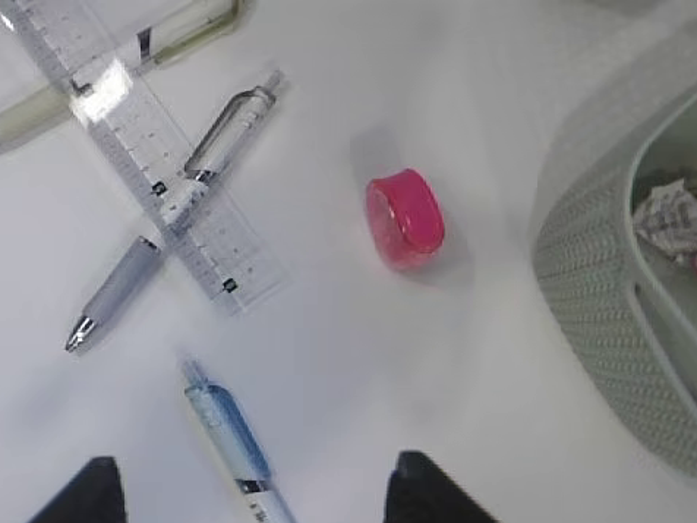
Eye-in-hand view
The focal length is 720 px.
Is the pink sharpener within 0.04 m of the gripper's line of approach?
No.
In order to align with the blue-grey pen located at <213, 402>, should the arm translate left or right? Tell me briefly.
Left for the blue-grey pen located at <213, 402>.
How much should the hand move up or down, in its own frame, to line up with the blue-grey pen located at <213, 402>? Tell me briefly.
Move 0.08 m down.
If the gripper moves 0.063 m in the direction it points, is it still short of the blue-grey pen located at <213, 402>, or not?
Yes.
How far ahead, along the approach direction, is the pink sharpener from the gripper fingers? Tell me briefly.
0.18 m forward.
